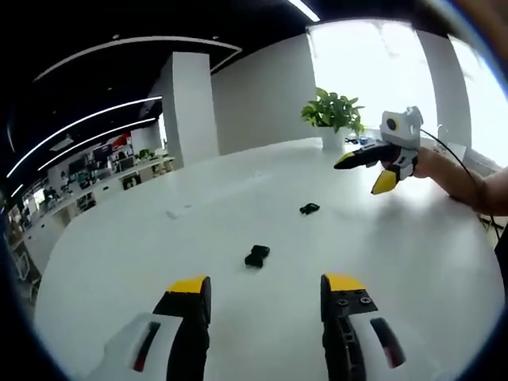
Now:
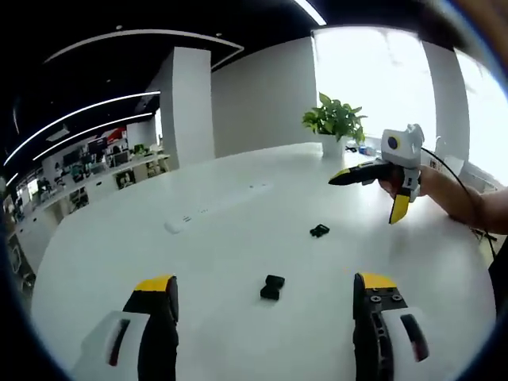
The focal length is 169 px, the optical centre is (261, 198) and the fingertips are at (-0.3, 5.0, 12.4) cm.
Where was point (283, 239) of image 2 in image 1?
[274, 217]
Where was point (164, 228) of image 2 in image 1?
[166, 215]
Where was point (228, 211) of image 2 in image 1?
[226, 198]
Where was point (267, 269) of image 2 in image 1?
[255, 242]
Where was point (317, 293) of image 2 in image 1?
[302, 263]
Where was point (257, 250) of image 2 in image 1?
[248, 227]
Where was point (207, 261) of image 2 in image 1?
[202, 239]
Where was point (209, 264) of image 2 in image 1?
[203, 241]
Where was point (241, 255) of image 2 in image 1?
[233, 231]
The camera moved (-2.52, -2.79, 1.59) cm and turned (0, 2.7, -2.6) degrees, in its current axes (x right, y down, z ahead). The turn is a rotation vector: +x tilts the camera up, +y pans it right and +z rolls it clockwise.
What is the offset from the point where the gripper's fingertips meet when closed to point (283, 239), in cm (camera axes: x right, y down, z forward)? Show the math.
Same point in image 1: (274, 217)
Lens distortion: small
Without the rotation = (274, 217) rotated by (0, -2.7, 2.6) degrees = (265, 217)
Disparity in y = 217 - 239 = -22 px
Pixels from centre = 217 - 198 = 19 px
Depth = (focal length * move down - pixels from centre * move ahead) / disparity = (169 * (-2.79) - 19 * 1.59) / (-22) = (-471.51 - 30.21) / (-22) = -501.72 / (-22) = 22.8 cm
Right of the camera ≈ 3.1 cm
Down from the camera ≈ 5.7 cm
From the fingertips = (right, down, depth) - fingertips = (3.1, 5.7, 22.8) - (-0.3, 5.0, 12.4) = (3.4, 0.7, 10.4) cm
Between the fingers? no
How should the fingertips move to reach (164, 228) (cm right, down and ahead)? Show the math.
Same point in image 1: (166, 215)
Lens distortion: too large to triangulate
Depth by eye ≈ 26.6 cm
Right of the camera ≈ -17.6 cm
Down from the camera ≈ 5.4 cm
From the fingertips = (right, down, depth) - fingertips = (-17.6, 5.4, 26.6) - (-0.3, 5.0, 12.4) = (-17.3, 0.4, 14.2) cm
Between the fingers? no
